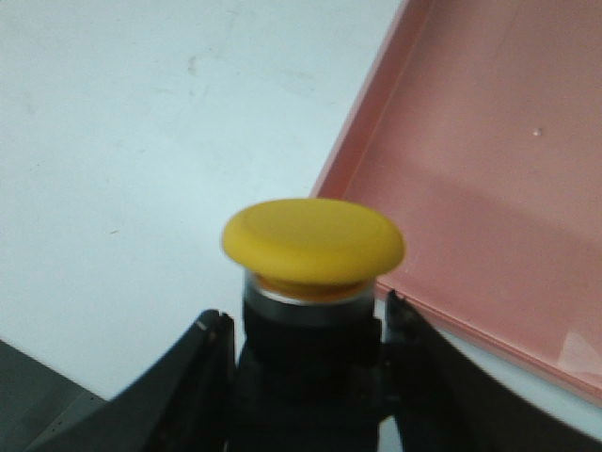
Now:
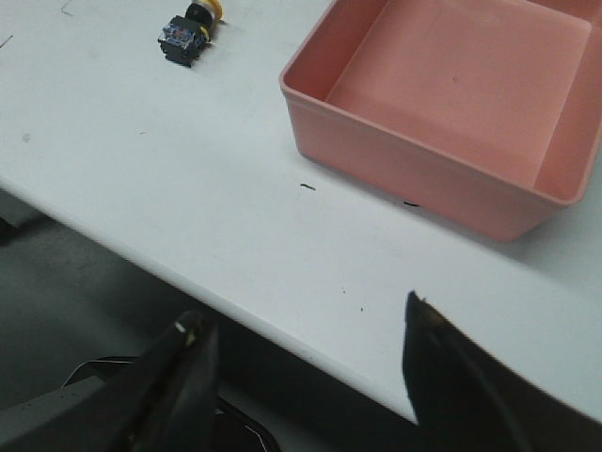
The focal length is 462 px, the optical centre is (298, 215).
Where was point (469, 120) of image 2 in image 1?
[559, 196]
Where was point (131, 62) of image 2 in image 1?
[82, 117]
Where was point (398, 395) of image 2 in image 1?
out of view
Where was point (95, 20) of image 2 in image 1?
[24, 46]
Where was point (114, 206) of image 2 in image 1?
[90, 345]
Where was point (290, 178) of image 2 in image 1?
hidden
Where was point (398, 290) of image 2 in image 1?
out of view
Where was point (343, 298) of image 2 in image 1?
out of view
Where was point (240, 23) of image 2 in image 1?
[226, 38]
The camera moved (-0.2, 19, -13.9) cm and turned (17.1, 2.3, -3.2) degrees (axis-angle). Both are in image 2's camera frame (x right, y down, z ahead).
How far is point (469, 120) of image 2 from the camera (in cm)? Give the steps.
In image 1: (559, 196)
Lens distortion: small
Corrected for the turn = (559, 196) rotated by (-17.1, -2.3, 3.2) degrees = (541, 350)
Disparity in y = 350 - 120 = 230 px
Pixels from centre = 350 - 215 = 135 px
Depth = (focal length * move down - pixels from centre * move ahead) / disparity = (462 * 19 - 135 * (-13.9)) / 230 = (8778 - (-1876.5)) / 230 = 10654.5 / 230 = 46.3 cm
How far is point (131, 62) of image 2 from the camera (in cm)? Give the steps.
In image 1: (82, 117)
Lens distortion: small
Corrected for the turn = (82, 117) rotated by (-17.1, -2.3, 3.2) degrees = (66, 243)
Disparity in y = 243 - 62 = 181 px
Pixels from centre = 243 - 215 = 28 px
Depth = (focal length * move down - pixels from centre * move ahead) / disparity = (462 * 19 - 28 * (-13.9)) / 181 = (8778 - (-389.2)) / 181 = 9167.2 / 181 = 50.6 cm
